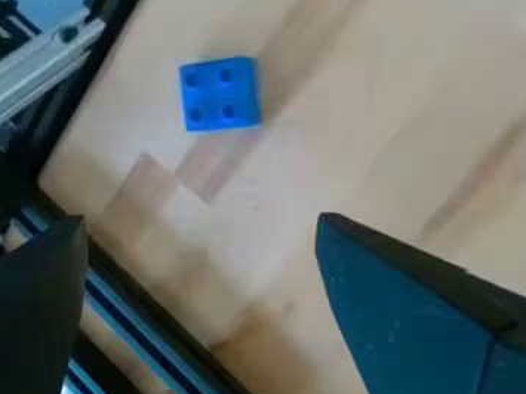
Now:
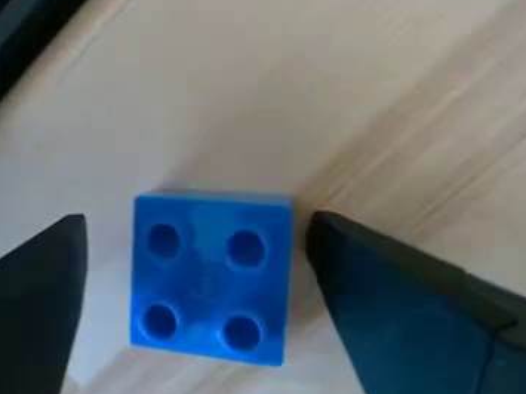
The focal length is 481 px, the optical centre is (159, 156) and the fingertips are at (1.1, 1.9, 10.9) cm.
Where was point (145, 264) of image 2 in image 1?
[186, 92]
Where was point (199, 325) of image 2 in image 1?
[213, 113]
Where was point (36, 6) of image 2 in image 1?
out of view
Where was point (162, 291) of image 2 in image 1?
[194, 101]
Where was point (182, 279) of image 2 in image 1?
[202, 95]
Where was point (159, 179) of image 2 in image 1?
[193, 56]
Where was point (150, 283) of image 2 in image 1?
[189, 99]
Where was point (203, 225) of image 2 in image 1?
[209, 71]
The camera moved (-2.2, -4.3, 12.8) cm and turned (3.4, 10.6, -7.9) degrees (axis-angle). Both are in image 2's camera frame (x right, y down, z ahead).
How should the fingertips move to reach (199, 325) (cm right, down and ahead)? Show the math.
Match in image 1: (213, 113)
Lens distortion: small
With the camera's turn undone = (213, 113) rotated by (-3.4, -10.6, 7.9) degrees = (127, 143)
Shift in y = 143 − 325 = -182 px
Pixels from centre = 143 − 156 = -13 px
Depth = (focal length × move down − pixels from centre × move ahead) ÷ shift = (481 × (-4.3) − (-13) × 12.8) ÷ (-182) = (-2068.3 − (-166.4)) ÷ (-182) = -1901.9 ÷ (-182) = 10.5 cm
Right of the camera = (x − centre x) × depth ÷ focal length = (199 − 159) × 10.5 ÷ 481 = 0.9 cm
Down from the camera = (y − centre y) × depth ÷ focal length = (325 − 156) × 10.5 ÷ 481 = 3.7 cm
Offset = (right, down, depth) − fingertips = (0.9, 3.7, 10.5) − (1.1, 1.9, 10.9) = (-0.2, 1.8, -0.4) cm
Would closing now pinch that exact spot? maybe
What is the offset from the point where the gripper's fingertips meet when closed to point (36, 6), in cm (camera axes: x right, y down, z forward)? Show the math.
Match in image 1: out of view, so can't triangulate
Depth ≈ 12.4 cm
Right of the camera = (x − centre x) × depth ÷ focal length = (36 − 159) × 12.4 ÷ 481 = -3.2 cm
Down from the camera = (y − centre y) × depth ÷ focal length = (6 − 156) × 12.4 ÷ 481 = -3.9 cm
Offset = (right, down, depth) − fingertips = (-3.2, -3.9, 12.4) − (1.1, 1.9, 10.9) = (-4.3, -5.8, 1.5) cm
Would closing now pinch that exact spot? no
